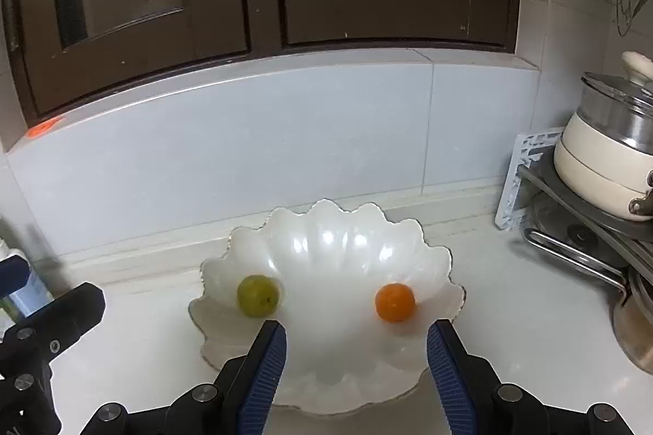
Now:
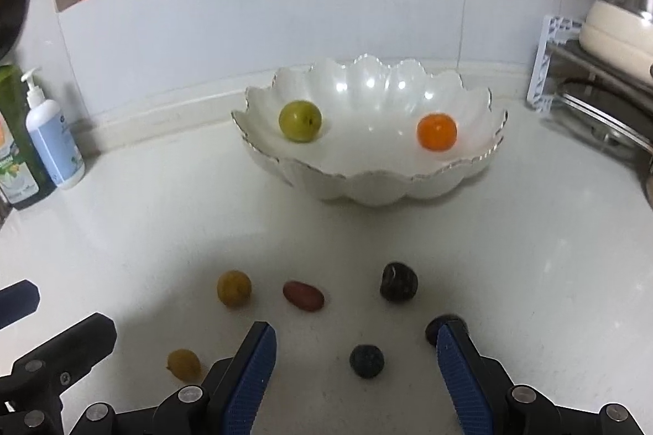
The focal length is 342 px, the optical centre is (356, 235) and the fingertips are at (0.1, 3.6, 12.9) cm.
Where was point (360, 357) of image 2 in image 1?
out of view
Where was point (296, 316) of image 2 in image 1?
out of view
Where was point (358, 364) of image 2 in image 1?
out of view
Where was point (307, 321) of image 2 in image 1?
out of view
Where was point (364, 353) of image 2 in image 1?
out of view
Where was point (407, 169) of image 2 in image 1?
[365, 348]
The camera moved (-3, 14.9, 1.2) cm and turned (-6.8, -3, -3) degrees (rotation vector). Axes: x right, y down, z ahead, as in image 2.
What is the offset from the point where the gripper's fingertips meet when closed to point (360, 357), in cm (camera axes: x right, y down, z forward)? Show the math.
Match in image 1: out of view, so can't triangulate
Estimated depth ~ 20.3 cm
Right of the camera ~ 0.3 cm
Down from the camera ~ 7.6 cm
From the fingertips = (right, down, depth) - fingertips = (0.3, 7.6, 20.3) - (0.1, 3.6, 12.9) = (0.2, 4.0, 7.4) cm
Would closing now pinch that exact spot? no
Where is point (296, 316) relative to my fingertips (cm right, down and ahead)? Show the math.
Match in image 1: out of view, so can't triangulate
Estimated depth ~ 23.7 cm
Right of the camera ~ -4.3 cm
Down from the camera ~ 5.9 cm
From the fingertips = (right, down, depth) - fingertips = (-4.3, 5.9, 23.7) - (0.1, 3.6, 12.9) = (-4.4, 2.3, 10.8) cm
Would closing now pinch that exact spot? no
